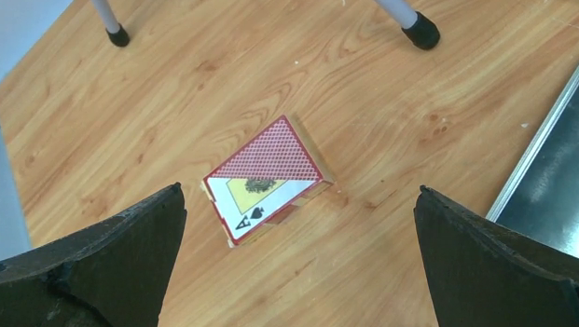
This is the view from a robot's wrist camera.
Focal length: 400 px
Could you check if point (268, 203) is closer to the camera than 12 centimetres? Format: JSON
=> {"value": false}
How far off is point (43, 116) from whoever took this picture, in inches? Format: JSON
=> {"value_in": 19.6}
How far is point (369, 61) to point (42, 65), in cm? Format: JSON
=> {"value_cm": 43.4}
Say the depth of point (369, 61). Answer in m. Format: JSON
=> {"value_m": 0.315}
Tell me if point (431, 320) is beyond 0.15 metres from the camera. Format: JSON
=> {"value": true}
